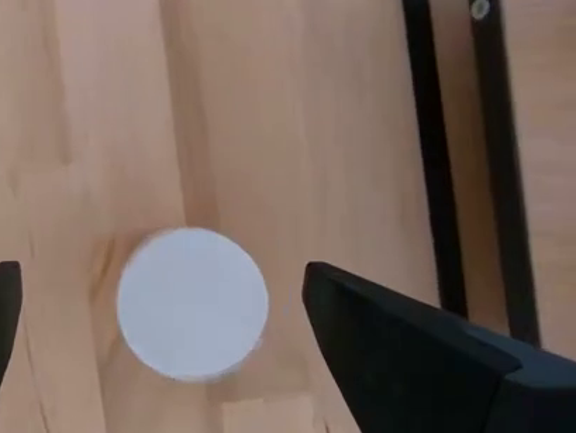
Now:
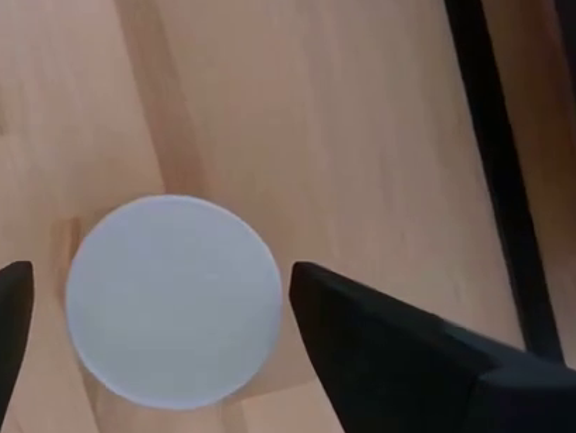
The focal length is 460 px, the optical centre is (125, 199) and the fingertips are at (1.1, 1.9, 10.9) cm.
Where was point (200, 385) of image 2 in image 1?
[204, 363]
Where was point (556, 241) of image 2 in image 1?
[480, 302]
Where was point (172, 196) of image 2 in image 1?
[196, 229]
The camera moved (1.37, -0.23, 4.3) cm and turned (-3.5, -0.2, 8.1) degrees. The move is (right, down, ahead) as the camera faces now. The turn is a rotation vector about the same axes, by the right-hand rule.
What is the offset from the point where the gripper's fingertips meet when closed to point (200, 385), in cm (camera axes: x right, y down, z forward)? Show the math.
Same point in image 1: (204, 363)
Lens distortion: small
Without the rotation = (204, 363) rotated by (3.5, 0.2, -8.1) degrees = (224, 320)
Disparity in y = 320 - 385 = -65 px
Pixels from centre = 320 - 199 = 121 px
Depth = (focal length · move down - pixels from centre · move ahead) / disparity = (460 · (-0.23) - 121 · 4.3) / (-65) = (-105.8 - 520.3) / (-65) = -626.1 / (-65) = 9.6 cm
Right of the camera = (x - centre x) · depth / focal length = (200 - 125) · 9.6 / 460 = 1.6 cm
Down from the camera = (y - centre y) · depth / focal length = (385 - 199) · 9.6 / 460 = 3.9 cm
Offset = (right, down, depth) - fingertips = (1.6, 3.9, 9.6) - (1.1, 1.9, 10.9) = (0.5, 2.0, -1.3) cm
Would the fingertips close on that exact spot? maybe
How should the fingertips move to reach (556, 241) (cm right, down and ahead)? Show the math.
Same point in image 1: (480, 302)
Lens distortion: small
Without the rotation = (480, 302) rotated by (3.5, 0.2, -8.1) degrees = (489, 223)
Disparity in x = 489 - 556 = -67 px
Pixels from centre = 489 - 125 = 364 px
Depth = (focal length · move right - pixels from centre · move ahead) / disparity = (460 · 1.37 - 364 · 4.3) / (-67) = (630.2 - 1565.2) / (-67) = -935 / (-67) = 14.0 cm
Right of the camera ≈ 13.3 cm
Down from the camera ≈ 1.3 cm
Offset = (right, down, depth) - fingertips = (13.3, 1.3, 14.0) - (1.1, 1.9, 10.9) = (12.2, -0.6, 3.1) cm
Would the fingertips close on that exact spot? no
